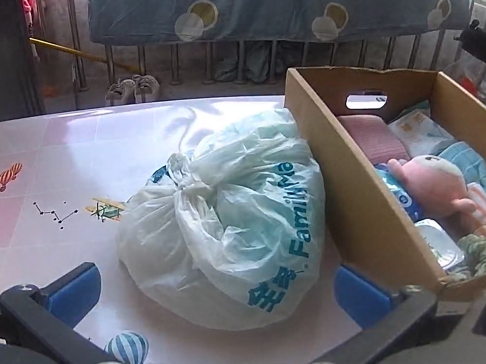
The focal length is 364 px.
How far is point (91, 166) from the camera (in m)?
0.529
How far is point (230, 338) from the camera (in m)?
0.329
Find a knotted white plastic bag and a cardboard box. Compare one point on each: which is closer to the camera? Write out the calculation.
Knotted white plastic bag: at (229, 225), depth: about 33.5 cm
Cardboard box: at (370, 200), depth: about 30.3 cm
Depths: 30.3 < 33.5
Closer to the camera: cardboard box
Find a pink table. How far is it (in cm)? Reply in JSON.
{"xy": [20, 190], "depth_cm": 49.3}
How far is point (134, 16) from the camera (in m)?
1.408
